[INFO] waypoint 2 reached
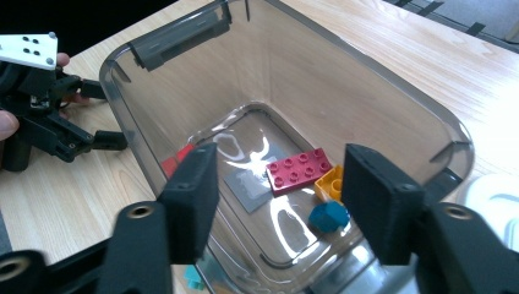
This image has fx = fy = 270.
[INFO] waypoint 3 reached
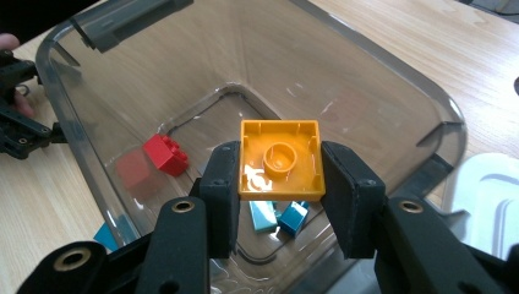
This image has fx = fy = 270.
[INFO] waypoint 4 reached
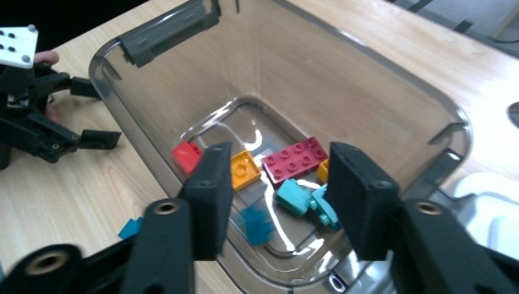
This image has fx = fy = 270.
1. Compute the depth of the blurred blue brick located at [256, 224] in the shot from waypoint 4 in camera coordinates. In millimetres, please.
~248 millimeters.
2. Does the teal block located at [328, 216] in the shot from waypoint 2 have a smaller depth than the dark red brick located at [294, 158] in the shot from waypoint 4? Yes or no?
Yes.
